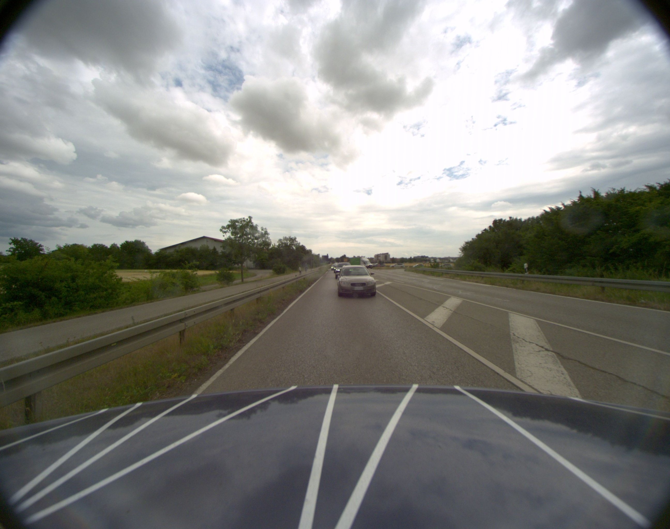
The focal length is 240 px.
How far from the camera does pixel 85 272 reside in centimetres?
921

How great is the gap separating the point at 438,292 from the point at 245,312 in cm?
970

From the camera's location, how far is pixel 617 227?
49.4 ft

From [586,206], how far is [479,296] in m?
14.0

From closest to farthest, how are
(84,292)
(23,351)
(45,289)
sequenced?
(23,351) < (45,289) < (84,292)

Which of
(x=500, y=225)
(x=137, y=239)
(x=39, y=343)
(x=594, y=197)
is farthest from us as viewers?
(x=137, y=239)

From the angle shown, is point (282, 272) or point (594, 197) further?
point (282, 272)

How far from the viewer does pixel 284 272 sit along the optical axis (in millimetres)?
41680

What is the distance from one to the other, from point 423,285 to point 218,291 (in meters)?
13.7

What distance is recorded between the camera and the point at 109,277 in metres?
10.4

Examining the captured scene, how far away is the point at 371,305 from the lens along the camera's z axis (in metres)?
9.14

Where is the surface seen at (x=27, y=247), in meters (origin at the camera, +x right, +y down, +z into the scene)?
(-75.56, -4.83, 57.53)

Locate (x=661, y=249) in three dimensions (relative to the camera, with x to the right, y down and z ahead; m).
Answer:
(17.80, -0.94, 12.88)

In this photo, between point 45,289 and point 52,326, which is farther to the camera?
point 45,289

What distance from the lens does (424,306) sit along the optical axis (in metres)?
8.67

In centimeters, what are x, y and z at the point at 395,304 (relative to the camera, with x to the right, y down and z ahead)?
(237, 147, 933)

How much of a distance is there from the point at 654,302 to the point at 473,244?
24.5 metres

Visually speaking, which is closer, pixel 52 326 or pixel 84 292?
pixel 52 326

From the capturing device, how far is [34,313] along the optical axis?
7.61m

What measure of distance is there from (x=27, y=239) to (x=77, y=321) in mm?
86853

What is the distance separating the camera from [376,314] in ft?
24.7

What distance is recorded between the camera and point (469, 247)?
2994 centimetres

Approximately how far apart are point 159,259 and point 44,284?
6189 centimetres
